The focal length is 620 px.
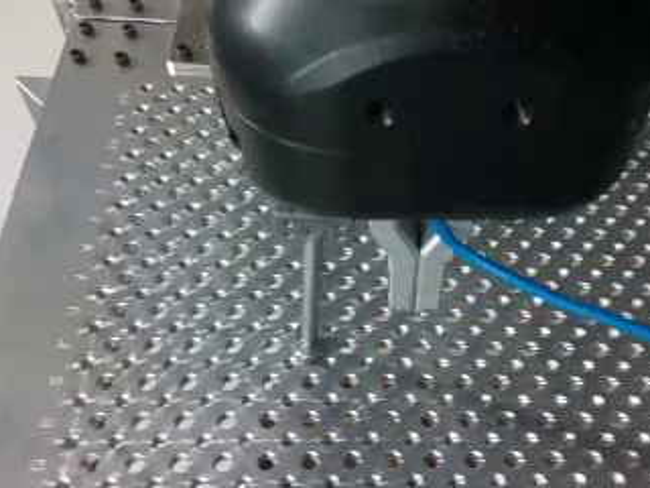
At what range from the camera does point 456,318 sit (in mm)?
344

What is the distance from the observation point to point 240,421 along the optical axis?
30.3 centimetres

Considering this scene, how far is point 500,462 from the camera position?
29.5cm

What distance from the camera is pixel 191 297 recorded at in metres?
0.34

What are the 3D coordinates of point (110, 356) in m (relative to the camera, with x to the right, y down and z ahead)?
(-0.108, 0.057, 0.320)

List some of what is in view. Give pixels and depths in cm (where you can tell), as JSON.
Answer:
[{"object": "thin post", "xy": [309, 295], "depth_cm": 27.6}, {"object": "cable", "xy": [592, 310]}]

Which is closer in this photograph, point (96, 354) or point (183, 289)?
point (96, 354)

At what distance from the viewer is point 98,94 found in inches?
16.71

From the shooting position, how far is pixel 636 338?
33.7 cm

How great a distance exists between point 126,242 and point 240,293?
2.86 inches

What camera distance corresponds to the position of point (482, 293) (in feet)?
1.15

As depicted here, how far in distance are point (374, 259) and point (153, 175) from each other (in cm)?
14.5

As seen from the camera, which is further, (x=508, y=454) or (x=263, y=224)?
(x=263, y=224)

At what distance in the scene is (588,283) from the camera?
356 millimetres

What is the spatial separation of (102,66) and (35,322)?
0.20 meters

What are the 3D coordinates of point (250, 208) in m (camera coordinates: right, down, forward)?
(-0.044, -0.021, 0.377)

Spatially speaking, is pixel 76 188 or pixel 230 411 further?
pixel 76 188

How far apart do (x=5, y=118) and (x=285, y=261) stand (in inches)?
9.16
